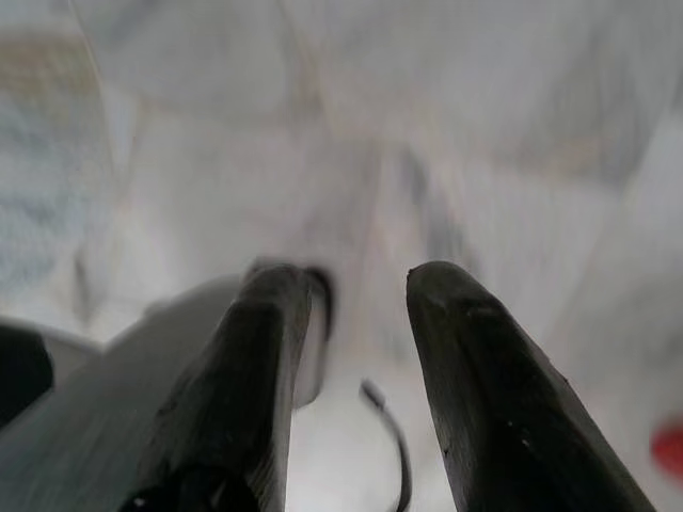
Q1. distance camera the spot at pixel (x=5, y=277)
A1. About 69.0 centimetres.

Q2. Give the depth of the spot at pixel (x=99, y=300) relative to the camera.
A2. About 67.8 centimetres.

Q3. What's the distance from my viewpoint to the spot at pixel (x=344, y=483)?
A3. About 65.0 centimetres.

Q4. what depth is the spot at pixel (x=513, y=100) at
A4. About 63.3 centimetres.

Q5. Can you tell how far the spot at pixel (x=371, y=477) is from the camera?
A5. About 64.6 centimetres.

